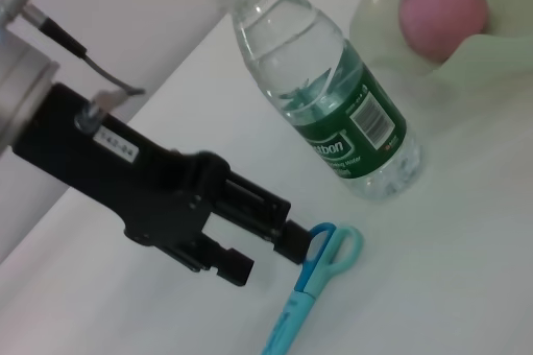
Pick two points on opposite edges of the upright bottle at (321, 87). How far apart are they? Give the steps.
Real size ≈ 5.6 cm
Endpoints: (284, 116), (360, 58)
Size in the image = √((360 - 284)² + (116 - 58)²) = 96 px
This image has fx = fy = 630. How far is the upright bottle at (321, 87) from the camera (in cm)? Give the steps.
Depth = focal length × real size / size in the image = 630 × 5.6 / 96 = 36.8 cm
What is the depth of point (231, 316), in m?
0.452
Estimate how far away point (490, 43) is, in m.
0.367
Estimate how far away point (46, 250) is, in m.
0.722
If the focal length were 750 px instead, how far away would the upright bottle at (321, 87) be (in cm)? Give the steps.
Depth = focal length × real size / size in the image = 750 × 5.6 / 96 = 43.8 cm
